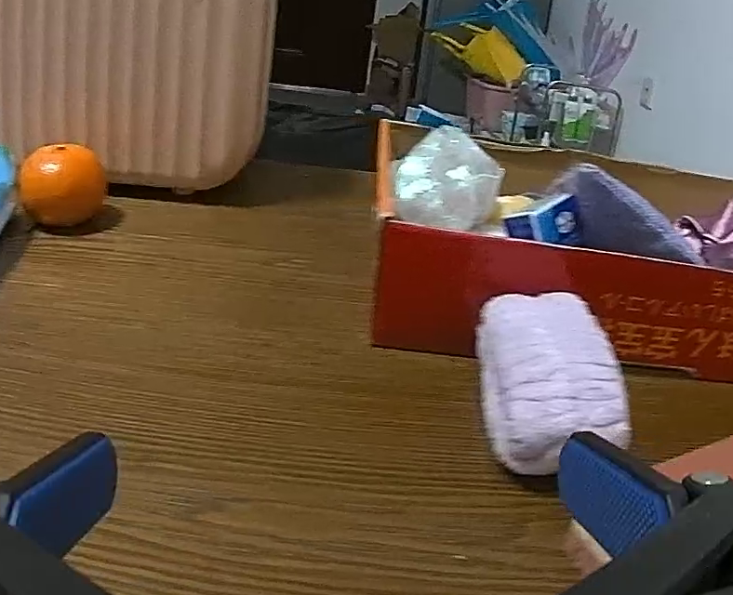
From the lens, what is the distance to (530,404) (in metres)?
0.263

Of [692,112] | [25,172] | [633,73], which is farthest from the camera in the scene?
[633,73]

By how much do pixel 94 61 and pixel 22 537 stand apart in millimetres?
454

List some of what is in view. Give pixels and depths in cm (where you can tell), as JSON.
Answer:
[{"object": "pink case", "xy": [88, 29], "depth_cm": 44.3}, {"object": "clear crinkly bag", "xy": [446, 182]}, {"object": "red box", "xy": [623, 298], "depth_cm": 34.3}, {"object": "brown wood table", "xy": [195, 354], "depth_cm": 33.5}, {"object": "lilac rolled towel", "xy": [549, 382], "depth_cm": 26.6}, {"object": "pink satin pouch", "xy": [730, 238], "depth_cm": 39.6}]

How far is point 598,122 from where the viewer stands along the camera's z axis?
77.44 inches

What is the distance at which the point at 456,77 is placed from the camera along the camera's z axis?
292.3 centimetres

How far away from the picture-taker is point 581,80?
226.5 centimetres

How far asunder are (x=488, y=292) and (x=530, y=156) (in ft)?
0.766

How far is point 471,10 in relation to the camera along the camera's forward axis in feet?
9.189

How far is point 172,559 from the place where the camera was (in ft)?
0.724

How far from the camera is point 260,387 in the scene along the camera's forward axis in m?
0.319

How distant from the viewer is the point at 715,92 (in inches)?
55.97

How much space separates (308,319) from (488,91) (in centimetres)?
241.3

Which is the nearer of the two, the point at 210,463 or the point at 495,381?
the point at 210,463

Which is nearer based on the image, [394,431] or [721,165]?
[394,431]

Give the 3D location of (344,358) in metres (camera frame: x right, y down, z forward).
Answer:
(-0.011, 0.031, 0.350)

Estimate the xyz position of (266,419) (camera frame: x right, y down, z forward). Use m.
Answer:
(-0.043, 0.053, 0.297)

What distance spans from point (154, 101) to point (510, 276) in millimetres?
289
